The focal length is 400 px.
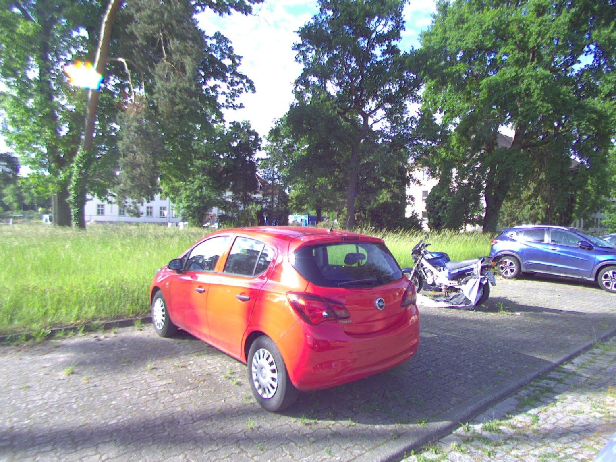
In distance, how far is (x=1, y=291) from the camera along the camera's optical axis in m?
5.60

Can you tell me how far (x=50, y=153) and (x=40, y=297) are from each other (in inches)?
866

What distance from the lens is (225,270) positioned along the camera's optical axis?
13.5 feet

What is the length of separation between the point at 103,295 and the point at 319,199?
19.9m

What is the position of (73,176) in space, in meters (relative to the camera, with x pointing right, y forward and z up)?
(-12.65, 21.83, 2.86)

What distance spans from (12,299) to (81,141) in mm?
18672

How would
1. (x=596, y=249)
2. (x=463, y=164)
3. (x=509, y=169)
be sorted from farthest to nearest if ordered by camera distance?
1. (x=463, y=164)
2. (x=509, y=169)
3. (x=596, y=249)

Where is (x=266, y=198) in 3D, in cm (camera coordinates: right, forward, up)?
(-524, 5098, 394)

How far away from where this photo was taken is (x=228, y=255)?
4120 mm

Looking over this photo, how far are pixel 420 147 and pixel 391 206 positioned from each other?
11.2 metres

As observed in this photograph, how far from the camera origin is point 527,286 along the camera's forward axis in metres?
10.1

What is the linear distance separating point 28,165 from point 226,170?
3220 centimetres

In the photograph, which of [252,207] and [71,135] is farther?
[252,207]

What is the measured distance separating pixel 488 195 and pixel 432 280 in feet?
86.1

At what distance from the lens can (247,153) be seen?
51533 millimetres

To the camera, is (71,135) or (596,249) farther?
(71,135)

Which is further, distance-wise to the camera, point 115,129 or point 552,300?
point 115,129

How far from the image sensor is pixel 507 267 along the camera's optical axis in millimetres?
11846

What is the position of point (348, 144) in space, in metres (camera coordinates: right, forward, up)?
(2.68, 26.03, 5.43)

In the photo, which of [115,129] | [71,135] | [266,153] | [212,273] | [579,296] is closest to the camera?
[212,273]

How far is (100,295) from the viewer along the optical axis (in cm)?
607

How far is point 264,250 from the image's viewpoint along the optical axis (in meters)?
3.72

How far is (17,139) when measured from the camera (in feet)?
76.0
